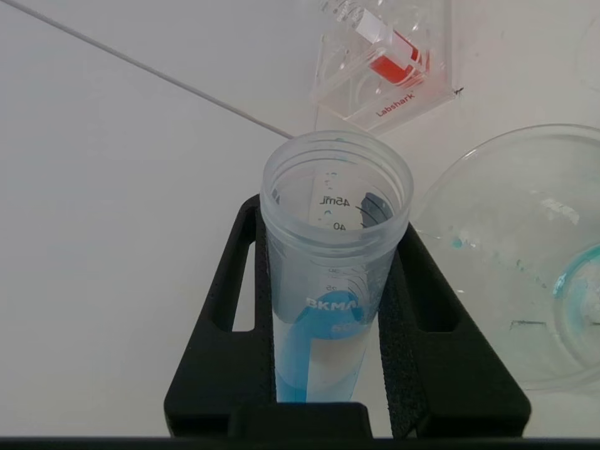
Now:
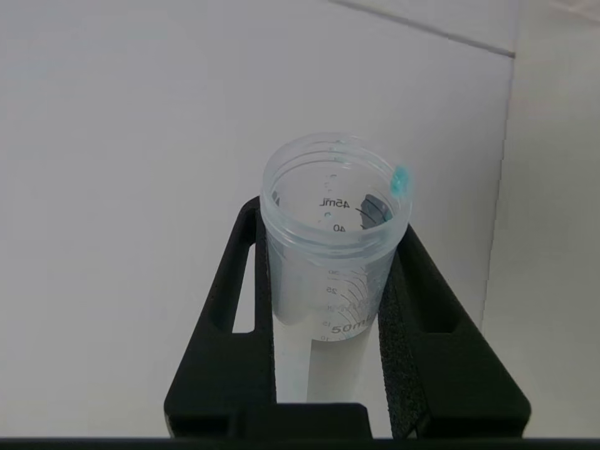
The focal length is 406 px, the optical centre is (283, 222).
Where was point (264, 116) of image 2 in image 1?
[75, 173]
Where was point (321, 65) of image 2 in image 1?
[142, 132]
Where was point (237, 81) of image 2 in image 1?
[47, 133]
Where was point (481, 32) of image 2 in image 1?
[289, 127]
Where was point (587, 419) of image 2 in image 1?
out of view
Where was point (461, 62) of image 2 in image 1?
[272, 149]
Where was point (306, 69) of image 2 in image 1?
[126, 133]
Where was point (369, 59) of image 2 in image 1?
[191, 134]
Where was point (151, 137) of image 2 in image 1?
out of view
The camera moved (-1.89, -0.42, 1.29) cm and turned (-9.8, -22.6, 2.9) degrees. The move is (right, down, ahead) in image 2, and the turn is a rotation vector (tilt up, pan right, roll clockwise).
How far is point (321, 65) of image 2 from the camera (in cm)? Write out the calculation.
Match in image 1: (142, 132)
Lens distortion: small
Without the rotation = (142, 132) rotated by (9.8, 22.6, -2.9) degrees = (299, 66)
Shift in x = 299 − 321 = -22 px
Pixels from centre = 299 − 283 = 16 px
Depth = (focal length × move right − pixels from centre × move ahead) ÷ shift = (406 × (-1.89) − 16 × 1.29) ÷ (-22) = (-767.34 − 20.64) ÷ (-22) = -787.98 ÷ (-22) = 35.8 cm
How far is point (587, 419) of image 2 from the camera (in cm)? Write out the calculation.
Match in image 1: out of view, so can't triangulate
Depth ≈ 25.3 cm
